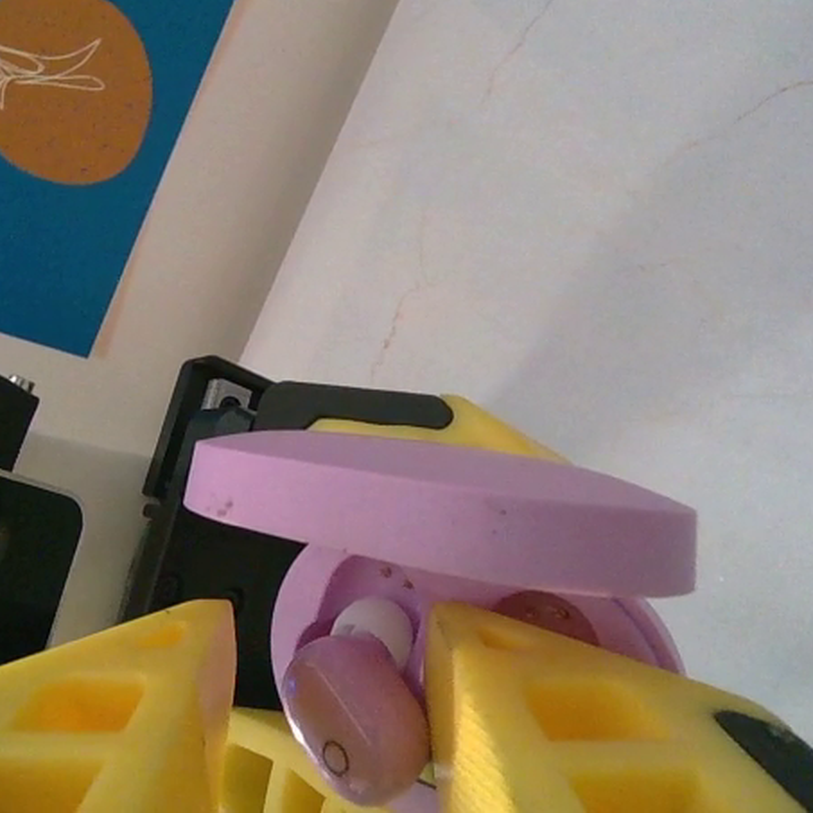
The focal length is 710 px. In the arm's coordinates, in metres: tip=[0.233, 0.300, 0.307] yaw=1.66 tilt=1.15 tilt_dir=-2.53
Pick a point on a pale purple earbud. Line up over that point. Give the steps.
Pale purple earbud: at (354, 713)
Going straight down, the gripper lands at: (331, 634)
Error right in the image ≈ 0.008 m
Error up in the image ≈ -0.010 m
Image right, in the arm's axes = (cos(yaw), sin(yaw)) = (cos(1.66), sin(1.66)) = (-0.089, 0.996)
Image up, in the arm's axes = (-sin(yaw), cos(yaw)) = (-0.996, -0.089)
Move = error right × image right + error up × image up = 0.008 × (-0.089, 0.996) + (-0.010) × (-0.996, -0.089) = (0.009, 0.009) m
New position = tip + move = (0.233, 0.300) + (0.009, 0.009) = (0.242, 0.309) m
Distance to move = √(0.009² + 0.009²) = 0.013 m
Lined up to begin with (within 0.02 m)? 0.013 < 0.02, so yes
